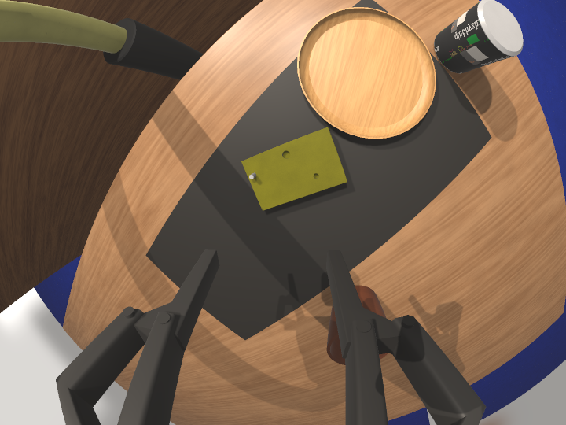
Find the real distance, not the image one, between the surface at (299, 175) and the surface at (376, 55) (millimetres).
190 millimetres

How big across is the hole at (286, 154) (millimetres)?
10 millimetres

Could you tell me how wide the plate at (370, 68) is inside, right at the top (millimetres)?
176 millimetres

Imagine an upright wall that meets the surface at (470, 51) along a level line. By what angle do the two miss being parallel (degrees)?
0°

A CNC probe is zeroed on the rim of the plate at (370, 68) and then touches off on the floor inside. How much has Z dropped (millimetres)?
14 millimetres

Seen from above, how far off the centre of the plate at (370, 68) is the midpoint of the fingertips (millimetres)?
163 millimetres

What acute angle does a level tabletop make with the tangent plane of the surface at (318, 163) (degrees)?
0°

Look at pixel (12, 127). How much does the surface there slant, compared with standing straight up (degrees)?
0°

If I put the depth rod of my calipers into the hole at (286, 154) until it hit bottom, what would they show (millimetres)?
5 millimetres

